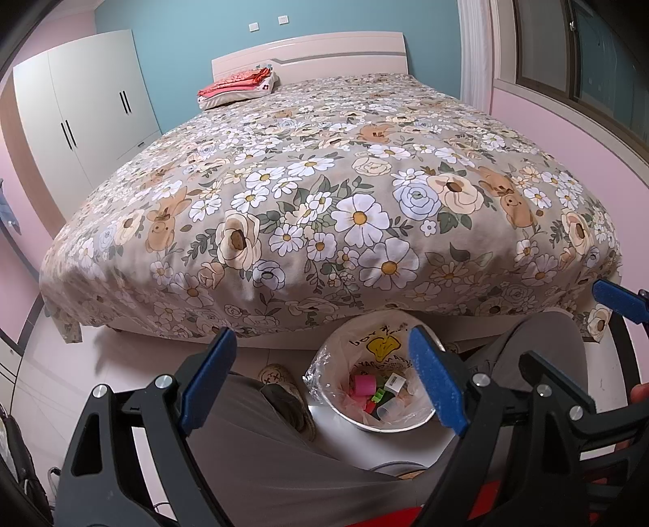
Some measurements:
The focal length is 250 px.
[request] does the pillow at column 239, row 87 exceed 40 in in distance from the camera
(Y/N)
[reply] Y
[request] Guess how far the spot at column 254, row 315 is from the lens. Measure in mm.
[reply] The depth is 404 mm.
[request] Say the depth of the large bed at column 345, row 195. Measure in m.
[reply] It's about 0.34 m away.
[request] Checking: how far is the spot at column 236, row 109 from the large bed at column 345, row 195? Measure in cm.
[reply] roughly 142 cm
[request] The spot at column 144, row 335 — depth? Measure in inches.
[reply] It's about 34 in away.
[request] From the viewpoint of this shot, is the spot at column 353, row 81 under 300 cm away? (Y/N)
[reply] Y
